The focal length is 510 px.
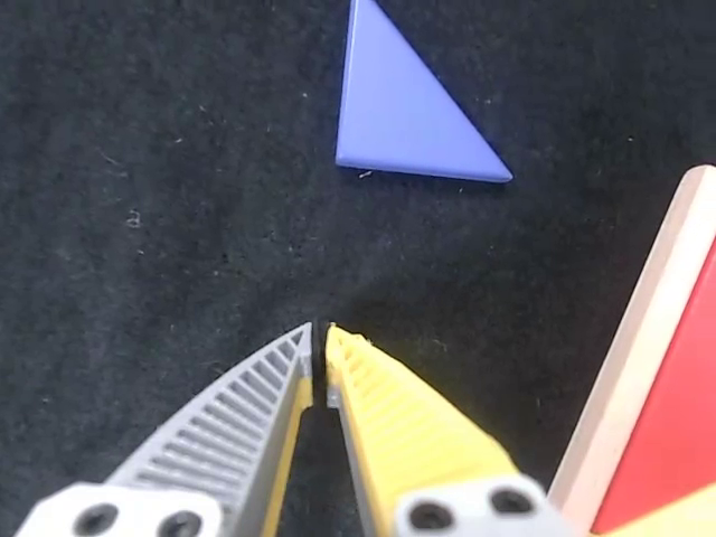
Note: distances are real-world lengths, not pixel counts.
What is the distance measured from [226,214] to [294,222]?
0.76 inches

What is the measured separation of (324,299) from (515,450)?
70 millimetres

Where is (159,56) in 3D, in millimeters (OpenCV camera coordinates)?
(-53, -58, 144)

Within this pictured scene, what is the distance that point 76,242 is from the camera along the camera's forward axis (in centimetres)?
14.1

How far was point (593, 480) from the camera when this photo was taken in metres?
0.142

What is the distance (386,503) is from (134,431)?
0.091 metres

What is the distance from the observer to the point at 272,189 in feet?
0.475

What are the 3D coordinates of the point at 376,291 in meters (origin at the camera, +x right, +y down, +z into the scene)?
(0.009, 0.008, 0.146)

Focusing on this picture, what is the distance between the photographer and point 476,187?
14.8 centimetres

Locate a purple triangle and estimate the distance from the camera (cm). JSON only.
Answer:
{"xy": [397, 113], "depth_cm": 14.2}

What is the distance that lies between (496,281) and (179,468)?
100 millimetres

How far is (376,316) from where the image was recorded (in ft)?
0.478

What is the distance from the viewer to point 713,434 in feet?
0.474

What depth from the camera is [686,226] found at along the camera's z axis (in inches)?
5.76

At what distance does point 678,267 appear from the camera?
0.477ft
